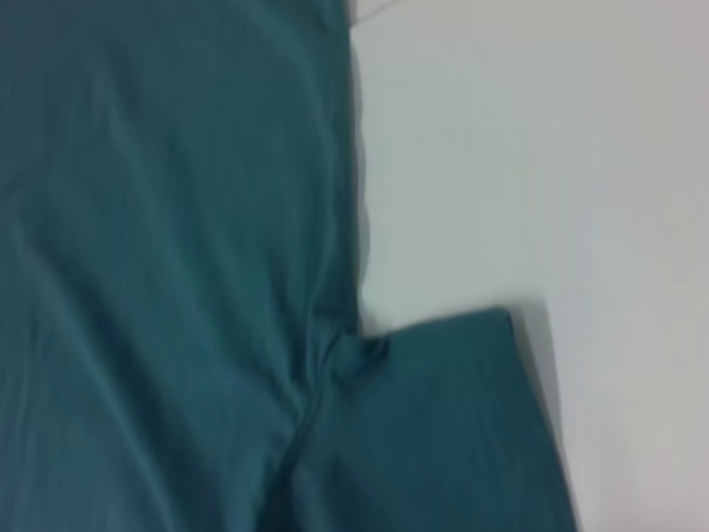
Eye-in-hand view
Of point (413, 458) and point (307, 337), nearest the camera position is point (413, 458).
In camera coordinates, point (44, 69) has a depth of 57.1 cm.
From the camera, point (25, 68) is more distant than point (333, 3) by 19.1 cm.
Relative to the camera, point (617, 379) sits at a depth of 25.1 cm.
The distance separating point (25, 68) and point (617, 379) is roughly 51.4 cm.
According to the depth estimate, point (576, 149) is 28.8 cm from the camera.
